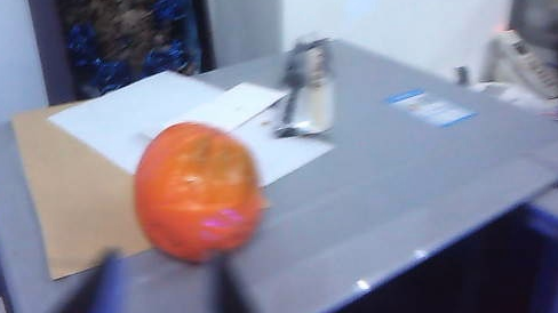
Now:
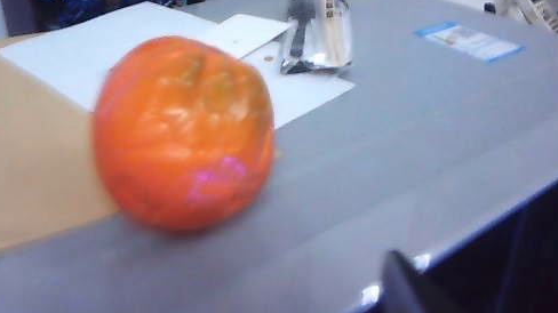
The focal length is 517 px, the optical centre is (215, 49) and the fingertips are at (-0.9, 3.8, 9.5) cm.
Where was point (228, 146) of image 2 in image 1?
[228, 202]
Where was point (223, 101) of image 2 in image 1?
[224, 170]
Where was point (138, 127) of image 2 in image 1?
[166, 189]
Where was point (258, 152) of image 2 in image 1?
[249, 205]
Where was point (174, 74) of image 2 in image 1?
[190, 152]
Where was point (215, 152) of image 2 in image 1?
[219, 206]
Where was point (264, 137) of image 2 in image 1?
[253, 195]
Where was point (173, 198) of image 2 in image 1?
[191, 237]
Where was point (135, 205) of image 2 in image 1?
[165, 242]
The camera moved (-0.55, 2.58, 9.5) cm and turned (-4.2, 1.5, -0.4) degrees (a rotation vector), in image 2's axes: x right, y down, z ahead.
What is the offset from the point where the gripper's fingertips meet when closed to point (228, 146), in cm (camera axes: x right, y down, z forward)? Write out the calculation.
Match in image 1: (228, 202)
Lens distortion: small, but there's too little parallax to triangulate reliably
Estimated depth ≈ 18.5 cm
Right of the camera = (x - centre x) * depth / focal length = (228 - 215) * 18.5 / 517 = 0.5 cm
Down from the camera = (y - centre y) * depth / focal length = (146 - 49) * 18.5 / 517 = 3.5 cm
From the fingertips = (right, down, depth) - fingertips = (0.5, 3.5, 18.5) - (-0.9, 3.8, 9.5) = (1.4, -0.3, 9.0) cm
Between the fingers? no
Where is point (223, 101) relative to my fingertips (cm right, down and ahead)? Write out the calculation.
Match in image 1: (224, 170)
Lens distortion: small
Without the rotation = (224, 170) rotated by (4.2, -1.5, 0.4) degrees = (210, 131)
Shift in y = 131 - 101 = 30 px
Pixels from centre = 131 - 49 = 82 px
Depth = (focal length * move down - pixels from centre * move ahead) / shift = (517 * 2.58 - 82 * 9.5) / 30 = (1333.86 - 779) / 30 = 554.86 / 30 = 18.5 cm
Right of the camera = (x - centre x) * depth / focal length = (223 - 215) * 18.5 / 517 = 0.3 cm
Down from the camera = (y - centre y) * depth / focal length = (101 - 49) * 18.5 / 517 = 1.9 cm
From the fingertips = (right, down, depth) - fingertips = (0.3, 1.9, 18.5) - (-0.9, 3.8, 9.5) = (1.2, -1.9, 9.0) cm
Between the fingers? no
